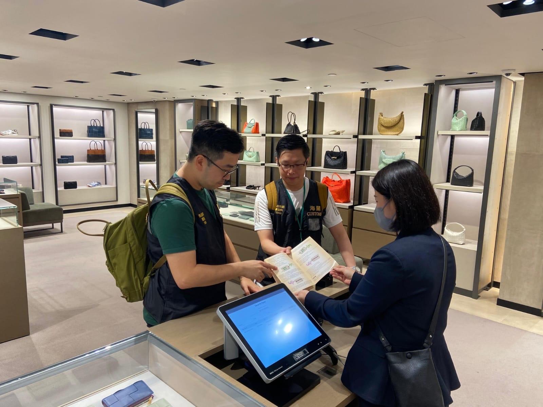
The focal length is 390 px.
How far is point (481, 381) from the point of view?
9.78 feet

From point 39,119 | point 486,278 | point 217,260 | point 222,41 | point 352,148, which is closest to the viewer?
point 217,260

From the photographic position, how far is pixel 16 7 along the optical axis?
241cm

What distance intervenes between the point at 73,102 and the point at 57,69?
14.5ft

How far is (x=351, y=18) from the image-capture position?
7.91 feet

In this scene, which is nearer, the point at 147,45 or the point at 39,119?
the point at 147,45

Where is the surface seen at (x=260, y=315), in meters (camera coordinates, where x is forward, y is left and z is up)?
(1.25, 0.04, -0.35)

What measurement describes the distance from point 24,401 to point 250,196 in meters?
4.06

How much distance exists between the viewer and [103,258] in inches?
223

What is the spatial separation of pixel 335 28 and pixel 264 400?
7.75 ft

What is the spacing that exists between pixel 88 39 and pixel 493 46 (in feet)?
10.3

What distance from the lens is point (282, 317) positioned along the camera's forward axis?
128cm

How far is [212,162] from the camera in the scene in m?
1.52

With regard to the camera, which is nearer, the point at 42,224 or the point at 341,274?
the point at 341,274

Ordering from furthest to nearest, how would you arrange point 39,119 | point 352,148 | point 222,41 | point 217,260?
point 39,119, point 352,148, point 222,41, point 217,260

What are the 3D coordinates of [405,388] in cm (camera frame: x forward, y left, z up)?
(114, -39, -54)

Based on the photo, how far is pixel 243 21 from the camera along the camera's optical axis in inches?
101

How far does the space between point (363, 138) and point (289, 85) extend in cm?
129

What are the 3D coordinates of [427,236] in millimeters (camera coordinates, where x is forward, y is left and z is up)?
(1222, -484, -101)

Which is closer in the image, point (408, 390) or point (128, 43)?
point (408, 390)

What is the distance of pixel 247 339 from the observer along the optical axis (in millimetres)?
1167

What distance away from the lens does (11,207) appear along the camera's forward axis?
3.52m

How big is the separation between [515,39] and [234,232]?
323 centimetres
